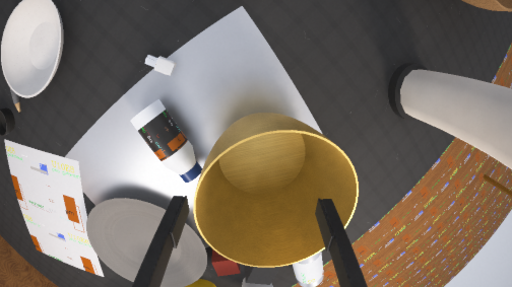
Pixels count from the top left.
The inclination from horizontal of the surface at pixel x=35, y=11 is 43 degrees.
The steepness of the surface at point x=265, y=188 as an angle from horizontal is 2 degrees.
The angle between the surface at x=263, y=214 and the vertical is 9 degrees.
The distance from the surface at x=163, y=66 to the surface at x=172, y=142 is 92 mm.
